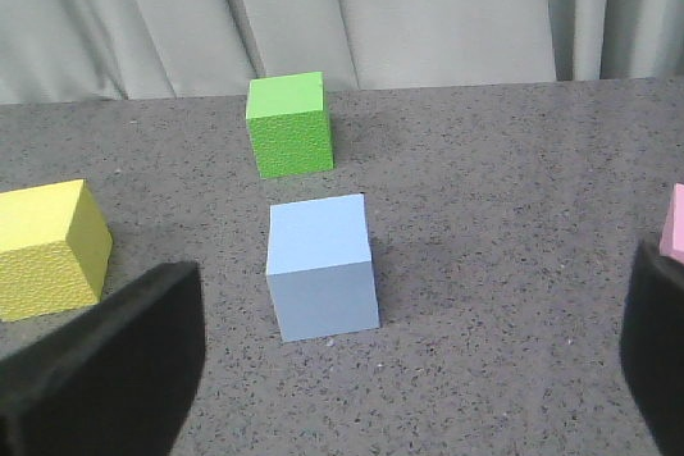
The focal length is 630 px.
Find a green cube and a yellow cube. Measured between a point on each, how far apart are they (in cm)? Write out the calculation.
Green cube: at (286, 114), depth ≈ 48.6 cm
Yellow cube: at (55, 236), depth ≈ 38.8 cm
Difference in the image plane ≈ 14.6 cm
Depth difference = 48.6 - 38.8 = 9.8 cm
Distance = √(difference in the image plane² + depth difference²) = √(14.6² + 9.8²) = 17.6 cm
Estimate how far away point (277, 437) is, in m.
0.339
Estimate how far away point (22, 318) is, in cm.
41.3
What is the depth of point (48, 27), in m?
0.596
